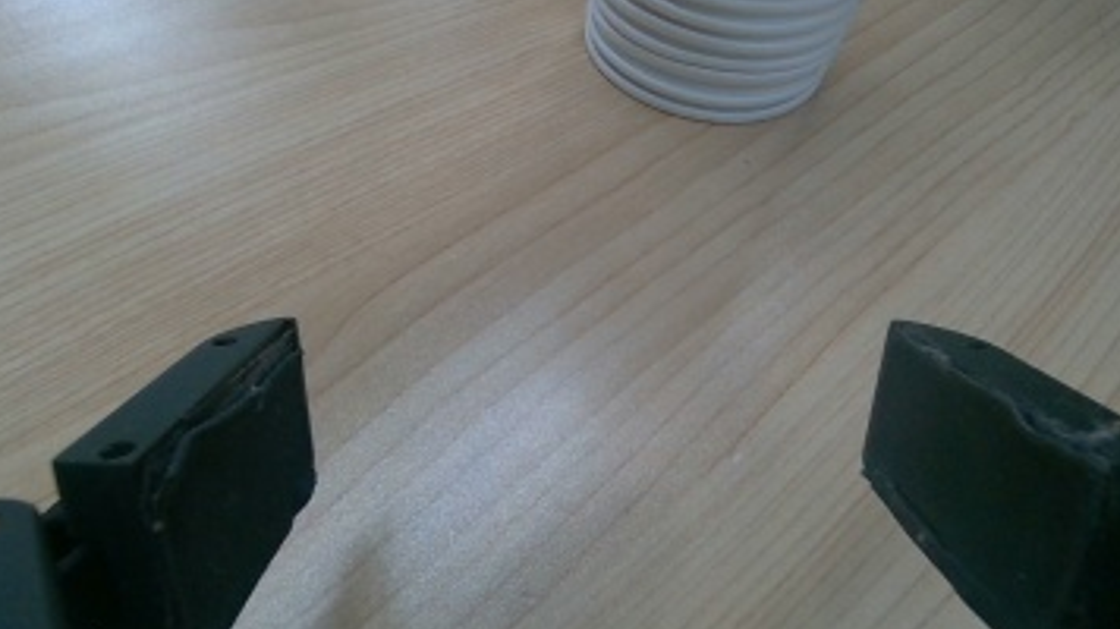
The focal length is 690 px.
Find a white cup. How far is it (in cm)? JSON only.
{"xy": [722, 55], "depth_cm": 17.0}
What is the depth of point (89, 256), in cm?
15.0
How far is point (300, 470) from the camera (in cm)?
9.6
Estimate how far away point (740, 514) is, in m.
0.128
